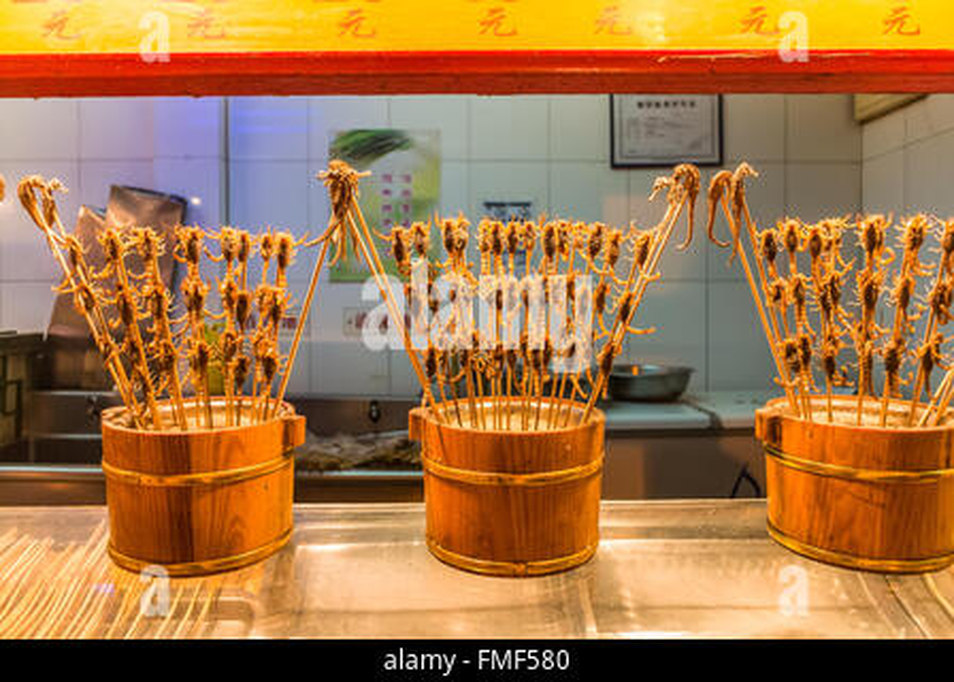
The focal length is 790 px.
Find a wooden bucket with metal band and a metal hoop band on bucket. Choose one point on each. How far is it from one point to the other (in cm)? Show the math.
Wooden bucket with metal band: at (199, 491), depth ≈ 78.0 cm
Metal hoop band on bucket: at (196, 476), depth ≈ 77.5 cm
Offset in the image plane ≈ 1.6 cm
Depth offset = 78.0 - 77.5 = 0.5 cm
Straight-line distance = √(offset in the image plane² + depth offset²) = √(1.6² + 0.5²) = 1.7 cm
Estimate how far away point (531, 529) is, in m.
0.800
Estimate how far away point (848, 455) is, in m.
0.789
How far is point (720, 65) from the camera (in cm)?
88.9
